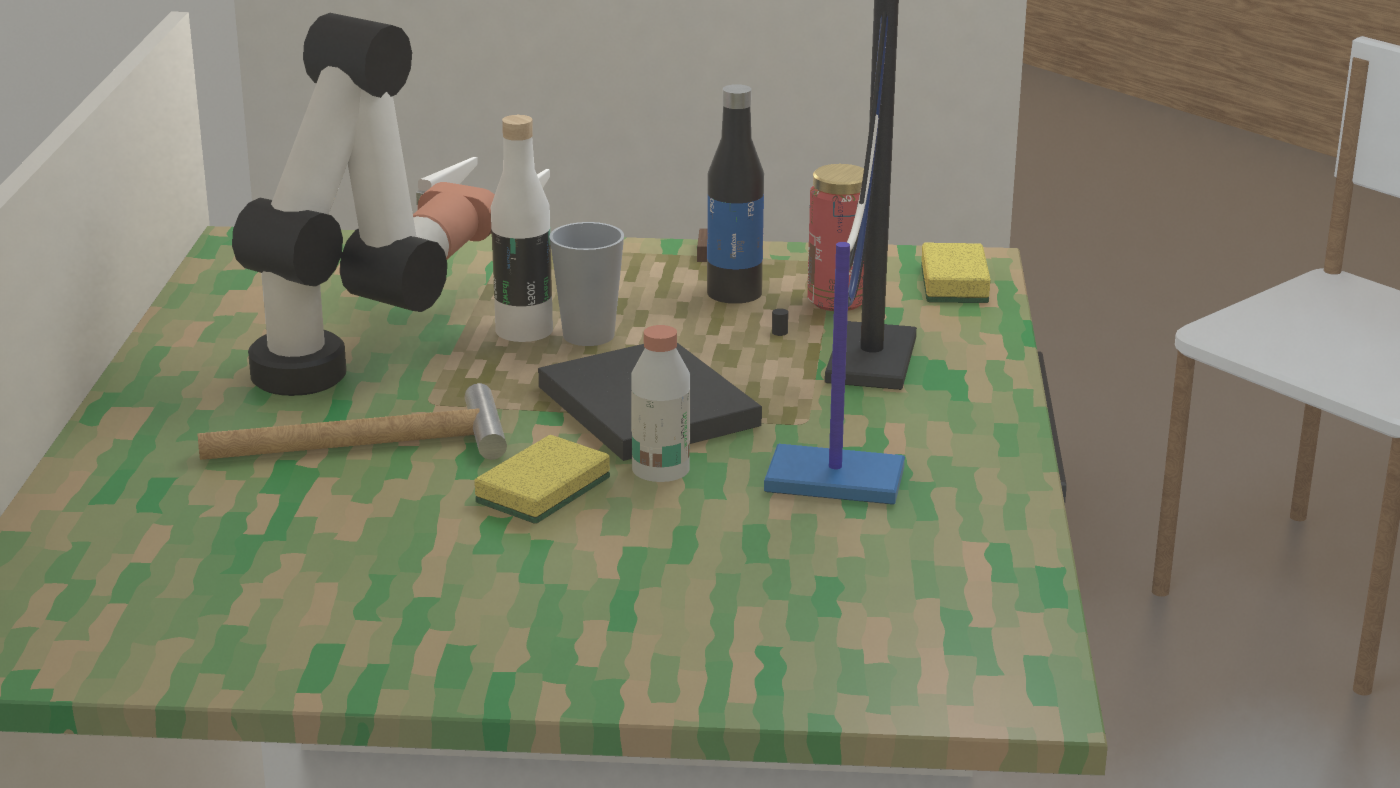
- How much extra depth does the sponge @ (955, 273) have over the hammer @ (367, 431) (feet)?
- About 1.1 ft.
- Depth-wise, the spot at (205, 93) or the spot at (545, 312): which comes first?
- The spot at (545, 312).
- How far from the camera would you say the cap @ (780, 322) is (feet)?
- About 7.6 ft.
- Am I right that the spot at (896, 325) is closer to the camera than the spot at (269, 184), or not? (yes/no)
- Yes.
